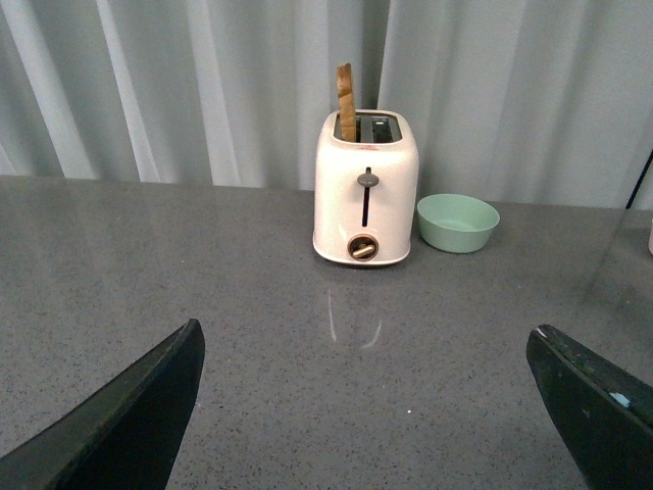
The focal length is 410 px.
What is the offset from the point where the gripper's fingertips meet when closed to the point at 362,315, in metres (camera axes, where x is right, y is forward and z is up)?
(0.034, 0.373, -0.054)

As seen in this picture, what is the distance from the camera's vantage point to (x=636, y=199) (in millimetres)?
741

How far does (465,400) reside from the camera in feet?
1.232

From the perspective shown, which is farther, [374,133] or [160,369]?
[374,133]

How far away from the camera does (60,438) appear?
0.063m

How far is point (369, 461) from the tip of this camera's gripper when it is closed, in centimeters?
26.8

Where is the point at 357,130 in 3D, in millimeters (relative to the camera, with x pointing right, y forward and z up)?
(44, 570, 169)

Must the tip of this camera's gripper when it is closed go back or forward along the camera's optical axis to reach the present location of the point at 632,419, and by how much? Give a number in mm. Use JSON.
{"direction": "back", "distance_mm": 32}

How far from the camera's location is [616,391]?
73 mm

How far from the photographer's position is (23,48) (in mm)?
664

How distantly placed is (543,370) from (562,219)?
27.89 inches

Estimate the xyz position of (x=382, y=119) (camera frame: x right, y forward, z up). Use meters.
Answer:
(0.084, 0.613, 0.197)

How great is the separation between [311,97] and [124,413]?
665 mm

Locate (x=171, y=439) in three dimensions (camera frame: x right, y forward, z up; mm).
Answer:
(-32, 85, -40)

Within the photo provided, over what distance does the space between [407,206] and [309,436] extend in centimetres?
29.1

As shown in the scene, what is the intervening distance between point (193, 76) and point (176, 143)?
0.443 ft

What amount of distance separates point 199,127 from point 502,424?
664mm

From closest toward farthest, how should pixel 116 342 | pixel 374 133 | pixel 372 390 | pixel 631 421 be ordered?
pixel 631 421
pixel 372 390
pixel 116 342
pixel 374 133

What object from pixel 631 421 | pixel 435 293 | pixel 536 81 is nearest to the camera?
pixel 631 421

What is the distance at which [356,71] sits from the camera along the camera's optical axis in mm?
645

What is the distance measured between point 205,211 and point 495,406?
54.1 centimetres

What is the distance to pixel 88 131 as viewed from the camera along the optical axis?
0.759 metres

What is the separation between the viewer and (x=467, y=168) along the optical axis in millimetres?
720

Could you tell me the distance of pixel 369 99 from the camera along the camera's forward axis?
26.82 inches

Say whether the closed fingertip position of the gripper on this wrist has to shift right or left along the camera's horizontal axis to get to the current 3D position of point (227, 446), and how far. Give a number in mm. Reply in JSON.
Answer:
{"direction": "left", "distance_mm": 91}

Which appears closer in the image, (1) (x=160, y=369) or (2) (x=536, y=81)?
(1) (x=160, y=369)

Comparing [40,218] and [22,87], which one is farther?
[22,87]
